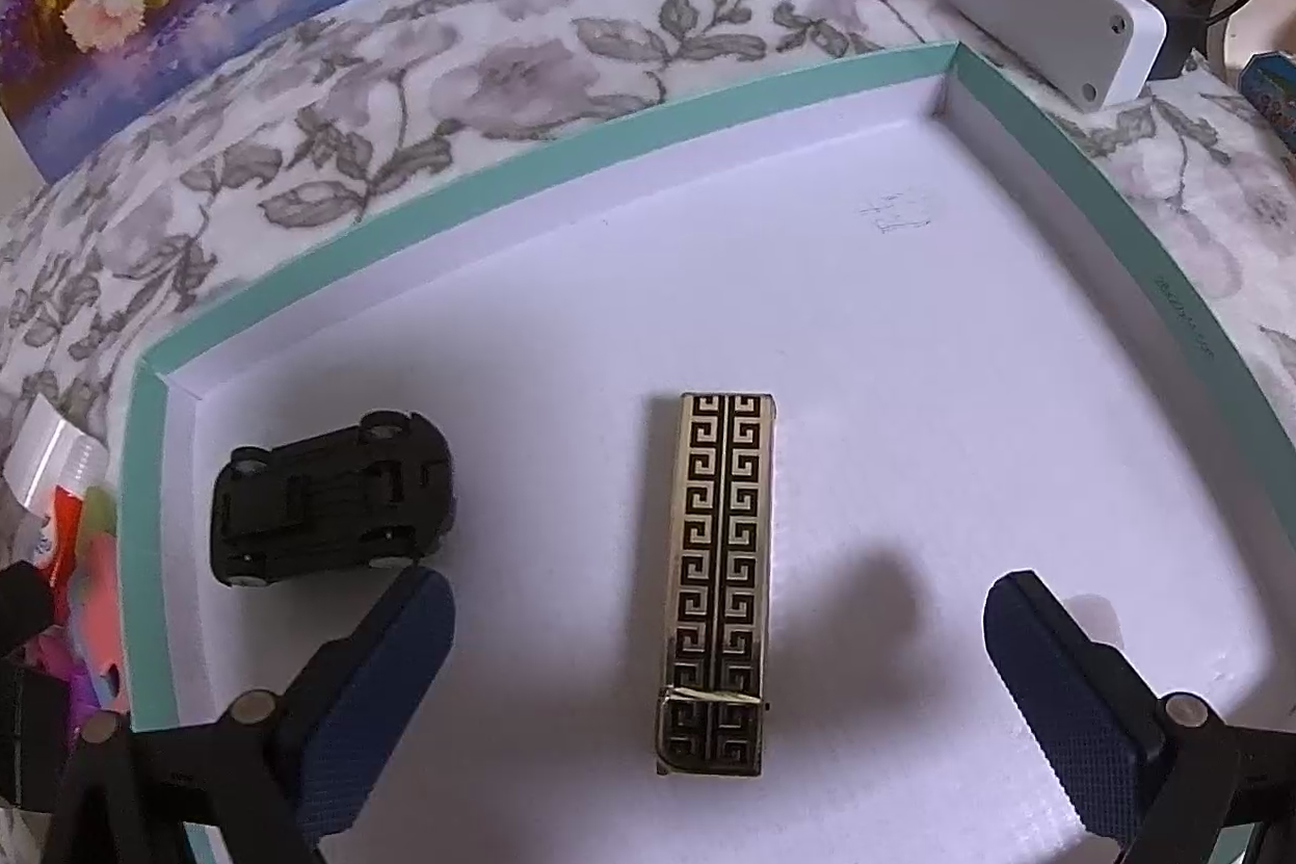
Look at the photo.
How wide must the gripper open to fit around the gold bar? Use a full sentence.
The true width of the gold bar is 19 millimetres.
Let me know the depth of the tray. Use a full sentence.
In camera coordinates, the tray has a depth of 151 millimetres.
